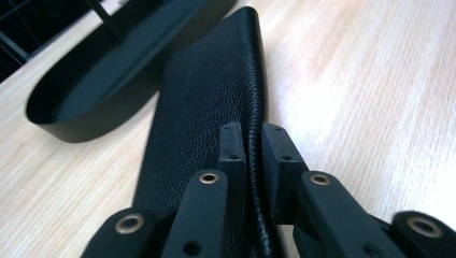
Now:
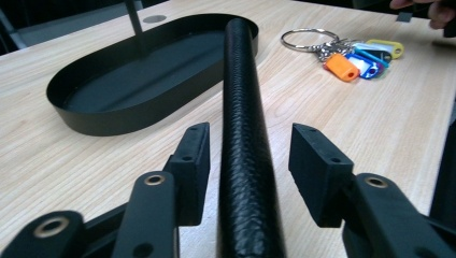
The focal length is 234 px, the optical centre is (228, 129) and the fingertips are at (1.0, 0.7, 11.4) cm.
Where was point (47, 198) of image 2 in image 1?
[46, 218]
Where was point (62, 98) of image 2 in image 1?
[50, 111]
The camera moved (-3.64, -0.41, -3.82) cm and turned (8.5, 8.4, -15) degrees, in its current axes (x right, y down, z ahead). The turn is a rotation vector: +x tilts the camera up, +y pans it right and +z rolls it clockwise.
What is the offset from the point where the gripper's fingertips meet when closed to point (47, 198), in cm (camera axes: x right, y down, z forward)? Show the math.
Same point in image 1: (46, 218)
Lens distortion: small
Without the rotation = (46, 218) rotated by (-8.5, -8.4, 15) degrees = (-58, 209)
Disparity in x = -58 - 47 = -105 px
Pixels from centre = -58 - 228 = -286 px
Depth = (focal length × move right - pixels from centre × move ahead) / disparity = (234 × (-3.64) - (-286) × (-3.82)) / (-105) = (-851.76 - 1092.52) / (-105) = -1944.28 / (-105) = 18.5 cm
Right of the camera = (x - centre x) × depth / focal length = (47 - 228) × 18.5 / 234 = -14.3 cm
Down from the camera = (y - centre y) × depth / focal length = (198 - 129) × 18.5 / 234 = 5.5 cm
From the fingertips = (right, down, depth) - fingertips = (-14.3, 5.5, 18.5) - (1.0, 0.7, 11.4) = (-15.3, 4.8, 7.1) cm
Would the fingertips close on that exact spot? no
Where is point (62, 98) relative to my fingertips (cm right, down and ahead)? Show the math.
Same point in image 1: (50, 111)
Lens distortion: small
Without the rotation = (50, 111) rotated by (-8.5, -8.4, 15) degrees = (1, 90)
Disparity in x = 1 - 62 = -61 px
Pixels from centre = 1 - 228 = -227 px
Depth = (focal length × move right - pixels from centre × move ahead) / disparity = (234 × (-3.64) - (-227) × (-3.82)) / (-61) = (-851.76 - 867.14) / (-61) = -1718.9 / (-61) = 28.2 cm
Right of the camera = (x - centre x) × depth / focal length = (62 - 228) × 28.2 / 234 = -20.0 cm
Down from the camera = (y - centre y) × depth / focal length = (98 - 129) × 28.2 / 234 = -3.7 cm
From the fingertips = (right, down, depth) - fingertips = (-20.0, -3.7, 28.2) - (1.0, 0.7, 11.4) = (-21.0, -4.4, 16.8) cm
Would the fingertips close on that exact spot? no
